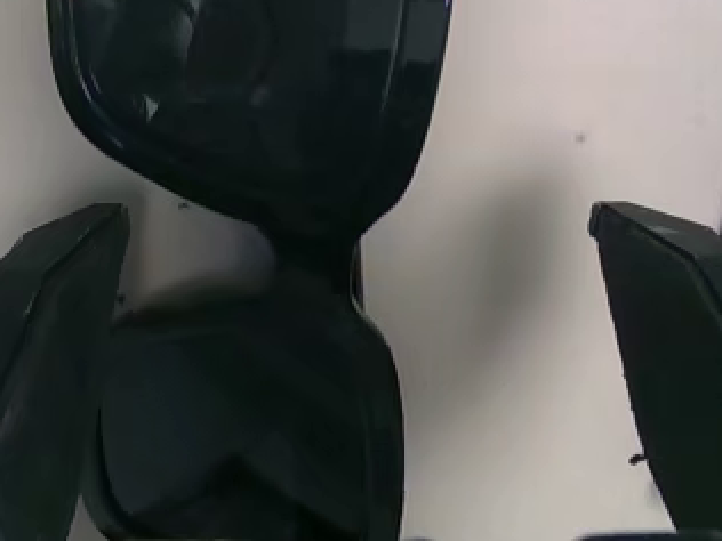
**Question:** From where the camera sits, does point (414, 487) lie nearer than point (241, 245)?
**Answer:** no

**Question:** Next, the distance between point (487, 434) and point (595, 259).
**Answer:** roughly 44 mm

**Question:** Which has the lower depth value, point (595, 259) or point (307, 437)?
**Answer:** point (307, 437)

